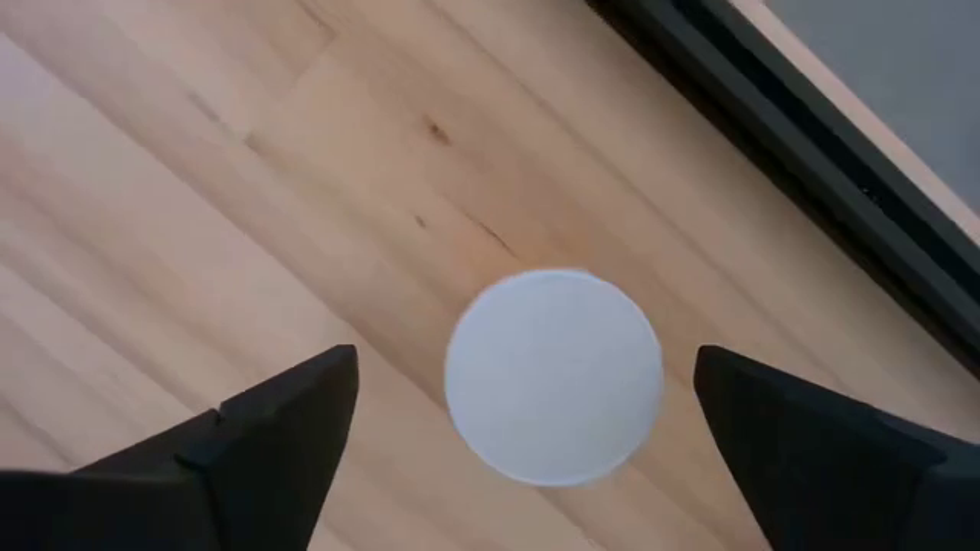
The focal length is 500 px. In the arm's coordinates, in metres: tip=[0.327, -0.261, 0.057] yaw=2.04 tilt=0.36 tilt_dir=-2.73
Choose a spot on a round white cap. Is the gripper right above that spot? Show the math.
Round white cap: at (553, 357)
Spot straight below the gripper: (535, 363)
Gap right in the picture ~ 0.003 m
Gap up in the picture ~ 0.002 m
Picture right, in the arm's axes = (cos(yaw), sin(yaw)) = (cos(2.04), sin(2.04)) = (-0.452, 0.892)
Picture up, in the arm's axes = (-sin(yaw), cos(yaw)) = (-0.892, -0.452)
Move = gap right * picture right + gap up * picture up = 0.003 * (-0.452, 0.892) + 0.002 * (-0.892, -0.452) = (-0.003, 0.002) m
Target = tip + move = (0.327, -0.261) + (-0.003, 0.002) = (0.324, -0.259) m
Distance to move = sqrt((-0.003)**2 + 0.002**2) = 0.004 m
Lined up (within 0.02 m)? 0.004 < 0.02, so yes
